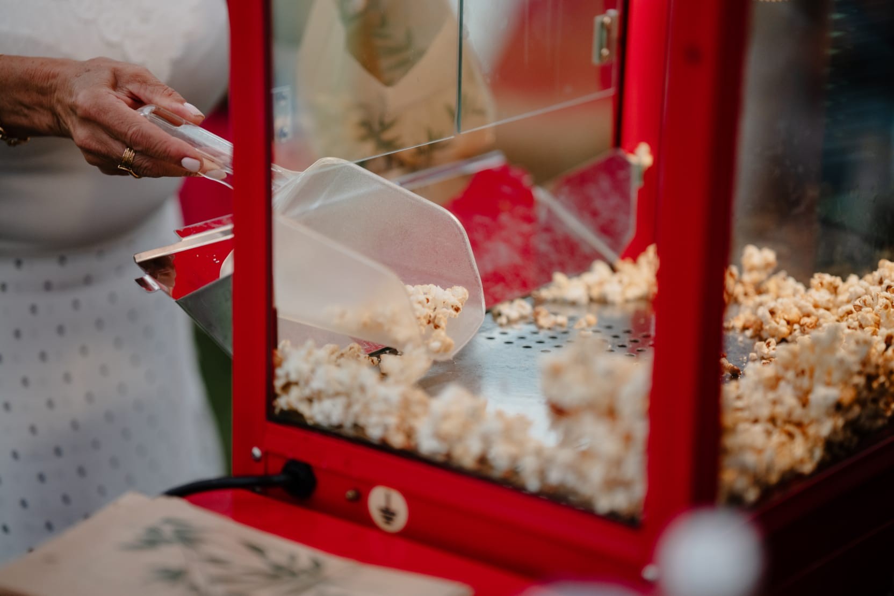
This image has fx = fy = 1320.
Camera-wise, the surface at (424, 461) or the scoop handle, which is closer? surface at (424, 461)
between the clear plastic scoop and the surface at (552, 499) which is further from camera clear plastic scoop
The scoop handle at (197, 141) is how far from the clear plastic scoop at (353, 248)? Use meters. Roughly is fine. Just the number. 0.15
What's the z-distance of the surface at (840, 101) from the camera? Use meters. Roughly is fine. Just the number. 1.02
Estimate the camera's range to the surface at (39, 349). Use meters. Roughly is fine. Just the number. 1.27
